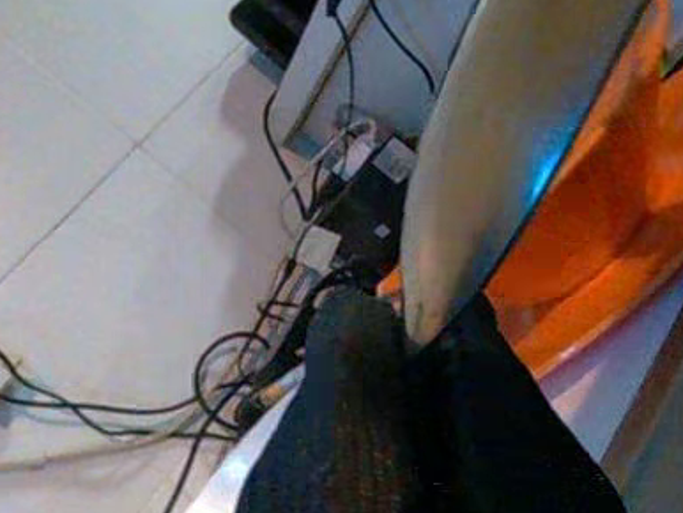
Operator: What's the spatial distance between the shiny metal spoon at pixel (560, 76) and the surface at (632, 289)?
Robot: ~219 mm
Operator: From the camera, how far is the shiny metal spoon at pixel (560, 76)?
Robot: ~72 mm
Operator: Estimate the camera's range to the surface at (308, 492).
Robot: ~60 mm
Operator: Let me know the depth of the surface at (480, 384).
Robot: ~71 mm
